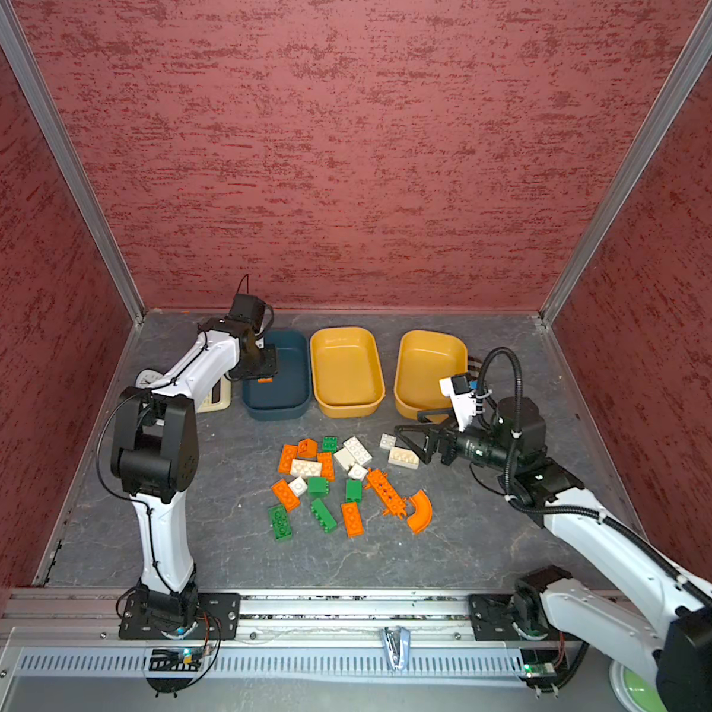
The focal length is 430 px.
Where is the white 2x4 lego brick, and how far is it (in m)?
(353, 451), 0.948 m
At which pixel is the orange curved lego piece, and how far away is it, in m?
(420, 519), 0.861 m
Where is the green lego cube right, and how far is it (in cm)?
(353, 489), 87.9 cm
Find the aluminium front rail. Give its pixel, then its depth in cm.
(46, 614), 76.3 cm
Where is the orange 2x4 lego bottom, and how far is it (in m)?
(353, 525), 0.852 m
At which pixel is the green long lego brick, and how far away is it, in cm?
(324, 515), 84.6 cm
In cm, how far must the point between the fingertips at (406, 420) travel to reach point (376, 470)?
18.8
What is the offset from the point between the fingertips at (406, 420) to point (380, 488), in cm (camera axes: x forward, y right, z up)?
10.8, -3.4, -15.8
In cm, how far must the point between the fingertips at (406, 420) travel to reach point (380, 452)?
19.9
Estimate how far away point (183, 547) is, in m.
0.646
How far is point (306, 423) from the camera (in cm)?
101.1
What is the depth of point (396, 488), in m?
0.907
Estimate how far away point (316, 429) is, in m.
1.004
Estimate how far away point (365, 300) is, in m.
1.264
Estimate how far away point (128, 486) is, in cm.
55.2
